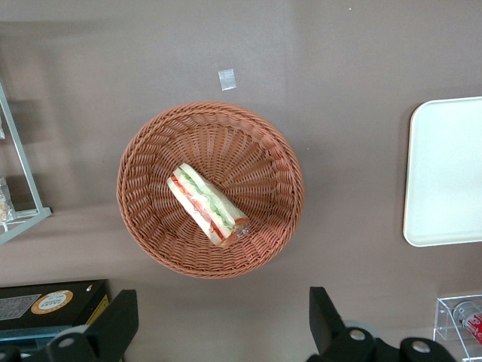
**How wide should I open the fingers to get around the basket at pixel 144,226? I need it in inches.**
Roughly 11.6 inches

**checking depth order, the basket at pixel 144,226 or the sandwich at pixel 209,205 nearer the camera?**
The sandwich

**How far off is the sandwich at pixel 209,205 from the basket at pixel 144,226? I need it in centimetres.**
Roughly 14.2 centimetres

